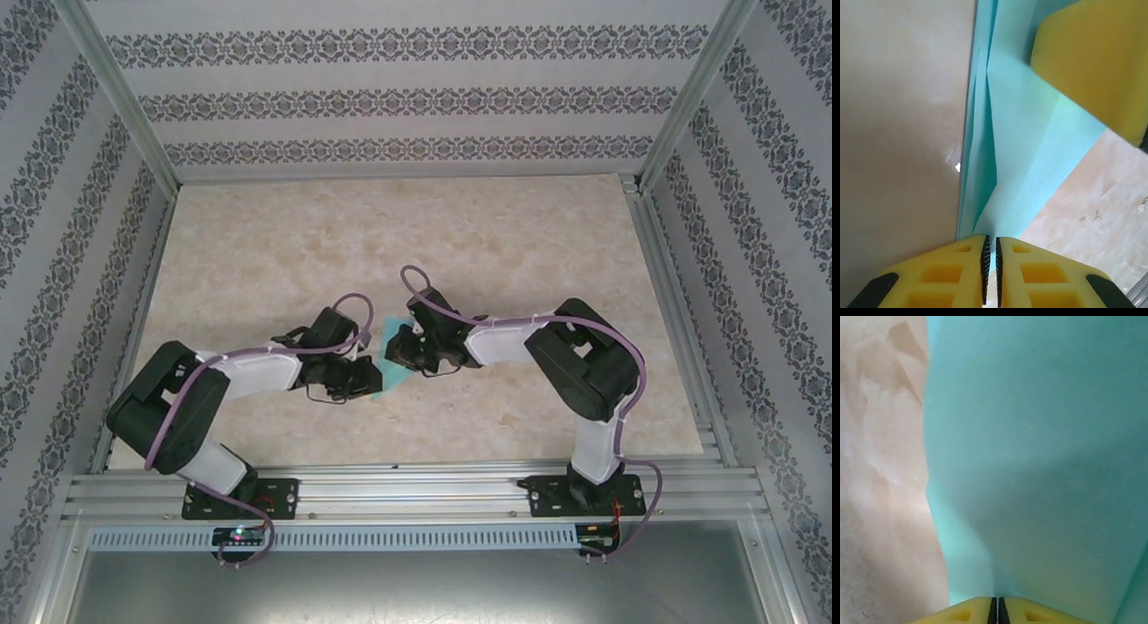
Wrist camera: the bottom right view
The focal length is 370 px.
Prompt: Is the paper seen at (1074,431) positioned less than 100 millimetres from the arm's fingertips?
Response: Yes.

